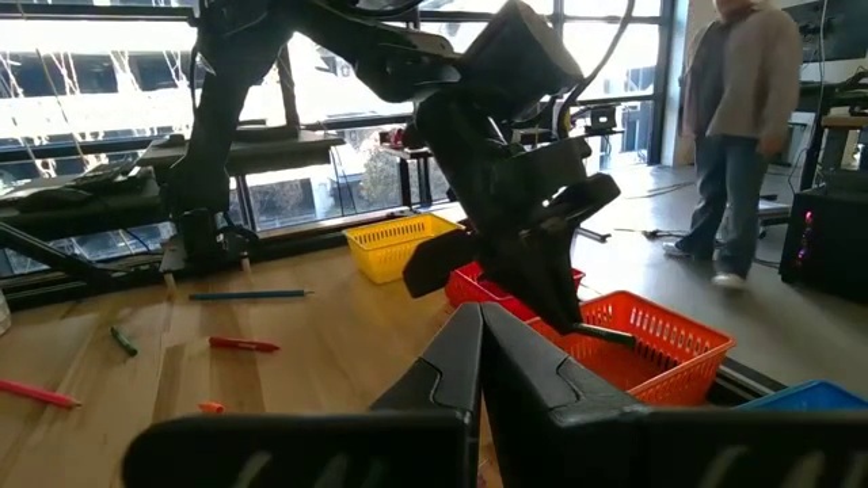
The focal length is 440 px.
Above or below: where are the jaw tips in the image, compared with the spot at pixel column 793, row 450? Above.
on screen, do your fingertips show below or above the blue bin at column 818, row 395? Above.
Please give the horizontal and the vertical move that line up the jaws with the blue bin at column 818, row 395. Right by 252mm / down by 149mm.
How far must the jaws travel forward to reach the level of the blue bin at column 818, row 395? About 153mm.
